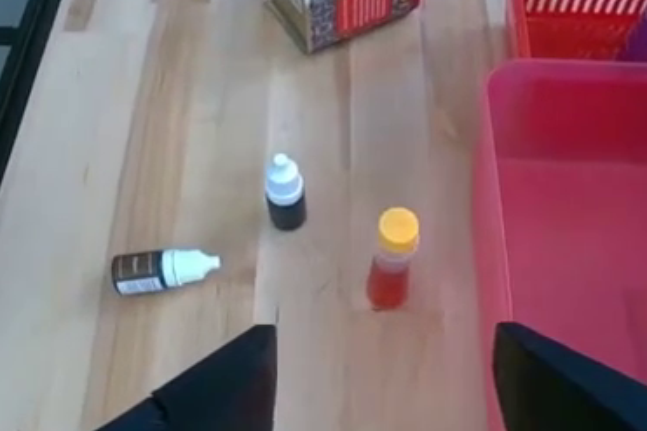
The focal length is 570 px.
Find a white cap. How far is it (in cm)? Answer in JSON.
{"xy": [283, 173], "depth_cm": 25.6}
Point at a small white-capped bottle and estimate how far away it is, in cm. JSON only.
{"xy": [147, 271], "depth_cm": 26.1}
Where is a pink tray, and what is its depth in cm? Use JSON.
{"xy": [612, 136], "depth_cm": 28.8}
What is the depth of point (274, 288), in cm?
27.6
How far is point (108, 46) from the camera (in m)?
0.35
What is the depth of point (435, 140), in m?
0.32
